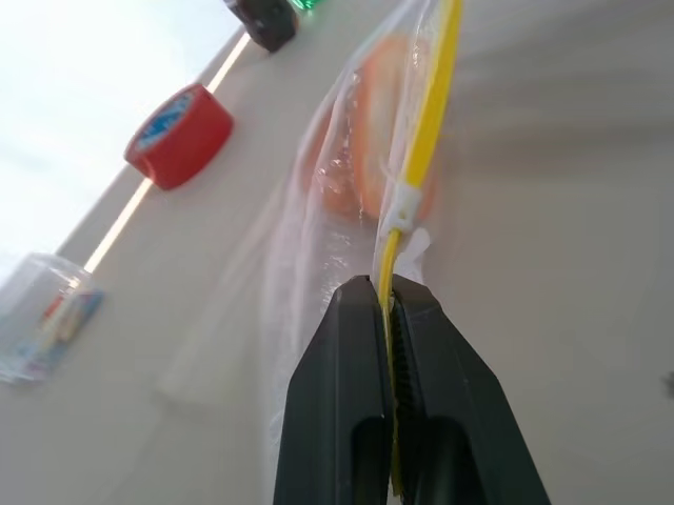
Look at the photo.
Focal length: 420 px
Report the depth value at point 359,336. Answer in a sentence. The estimated depth of point 359,336 from the camera is 69 mm.
Please tell me the depth of point 478,359 as seen from the camera. Answer in a sentence. Judging by eye, point 478,359 is 67 mm from the camera.
Check if point 222,264 is closer to camera than point 374,115. No.
Distance of point 147,201 from the lens? Answer in a sentence. The distance from the camera to point 147,201 comes out to 440 mm.
From the camera's point of view, which is nearer: point 355,290 or point 451,176? Answer in a sentence. Between point 355,290 and point 451,176, the lens is nearest to point 355,290.
